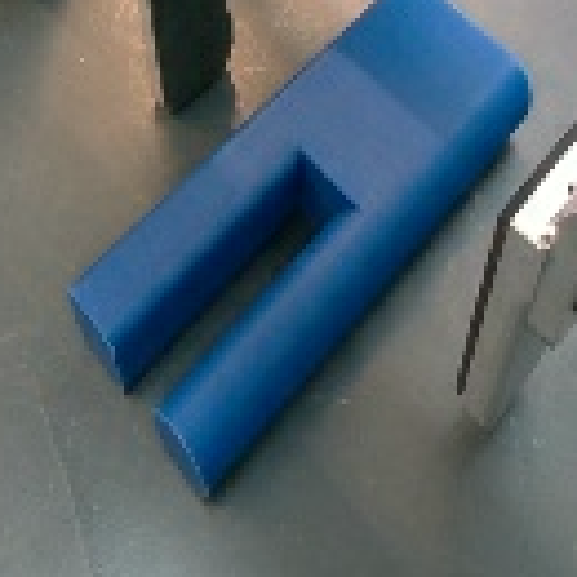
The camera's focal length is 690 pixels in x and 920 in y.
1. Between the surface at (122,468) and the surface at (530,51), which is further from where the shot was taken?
the surface at (530,51)
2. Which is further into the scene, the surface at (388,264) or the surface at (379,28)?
the surface at (379,28)
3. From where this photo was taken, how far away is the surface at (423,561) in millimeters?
123 millimeters
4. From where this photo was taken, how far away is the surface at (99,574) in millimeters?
122 millimeters
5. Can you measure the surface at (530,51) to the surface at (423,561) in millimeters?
108 millimeters
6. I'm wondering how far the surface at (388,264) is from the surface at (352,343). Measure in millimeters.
14 millimeters
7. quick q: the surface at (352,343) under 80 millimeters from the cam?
no
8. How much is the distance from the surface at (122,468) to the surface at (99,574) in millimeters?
16 millimeters
